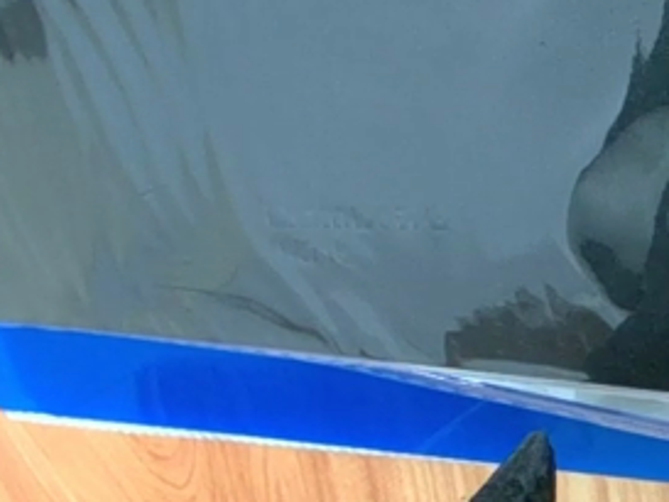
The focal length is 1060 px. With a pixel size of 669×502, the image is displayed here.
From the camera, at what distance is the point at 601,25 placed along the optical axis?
0.120 metres

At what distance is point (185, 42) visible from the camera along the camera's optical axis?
15.8cm

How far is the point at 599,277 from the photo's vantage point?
132 mm

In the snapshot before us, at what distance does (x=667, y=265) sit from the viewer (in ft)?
0.411

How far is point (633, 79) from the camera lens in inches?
4.72

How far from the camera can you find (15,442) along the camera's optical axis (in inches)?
9.53

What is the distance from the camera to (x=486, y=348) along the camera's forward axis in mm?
147

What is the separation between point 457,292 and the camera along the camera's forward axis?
0.482 ft

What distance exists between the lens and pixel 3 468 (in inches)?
9.78

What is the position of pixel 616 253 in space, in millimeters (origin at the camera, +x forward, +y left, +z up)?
(130, -35, 0)
